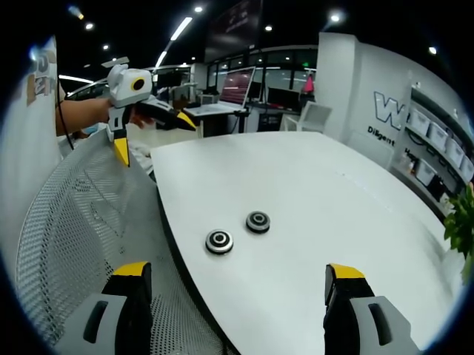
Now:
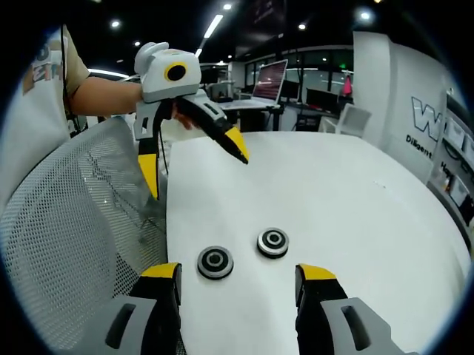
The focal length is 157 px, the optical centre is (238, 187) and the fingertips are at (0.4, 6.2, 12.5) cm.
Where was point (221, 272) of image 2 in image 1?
[225, 247]
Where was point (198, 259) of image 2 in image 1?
[205, 240]
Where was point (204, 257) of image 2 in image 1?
[211, 237]
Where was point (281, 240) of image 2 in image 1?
[264, 219]
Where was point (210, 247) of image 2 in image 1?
[214, 230]
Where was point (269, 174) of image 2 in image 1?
[243, 170]
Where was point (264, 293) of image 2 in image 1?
[260, 259]
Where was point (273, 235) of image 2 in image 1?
[258, 216]
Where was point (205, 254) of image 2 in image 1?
[211, 235]
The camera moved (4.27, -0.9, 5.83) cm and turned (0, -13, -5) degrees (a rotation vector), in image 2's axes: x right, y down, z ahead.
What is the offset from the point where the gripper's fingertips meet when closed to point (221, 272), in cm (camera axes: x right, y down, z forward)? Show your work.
In image 1: (225, 247)
Lens distortion: noticeable, but triangulation still works here
Without the rotation = (225, 247) rotated by (0, 13, 5) degrees = (256, 247)
Shift in x = 256 − 221 = 35 px
Pixels from centre = 256 − 238 = 18 px
Depth = (focal length × move right − pixels from centre × move ahead) / shift = (157 × 4.27 − 18 × 5.83) / 35 = (670.39 − 104.94) / 35 = 565.45 / 35 = 16.2 cm
Right of the camera ≈ -2.0 cm
Down from the camera ≈ 9.8 cm
From the fingertips = (right, down, depth) − fingertips = (-2.0, 9.8, 16.2) − (0.4, 6.2, 12.5) = (-2.4, 3.6, 3.7) cm
Would the fingertips close on that exact spot? no
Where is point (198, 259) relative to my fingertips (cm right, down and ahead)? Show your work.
In image 1: (205, 240)
Lens distortion: small
Without the rotation = (205, 240) rotated by (0, 13, 5) degrees = (237, 237)
Shift in x = 237 − 198 = 39 px
Pixels from centre = 237 − 238 = -1 px
Depth = (focal length × move right − pixels from centre × move ahead) / shift = (157 × 4.27 − (-1) × 5.83) / 39 = (670.39 − (-5.83)) / 39 = 676.22 / 39 = 17.3 cm
Right of the camera ≈ -5.0 cm
Down from the camera ≈ 8.8 cm
From the fingertips = (right, down, depth) − fingertips = (-5.0, 8.8, 17.3) − (0.4, 6.2, 12.5) = (-5.4, 2.6, 4.8) cm
Would the fingertips close on that exact spot? no
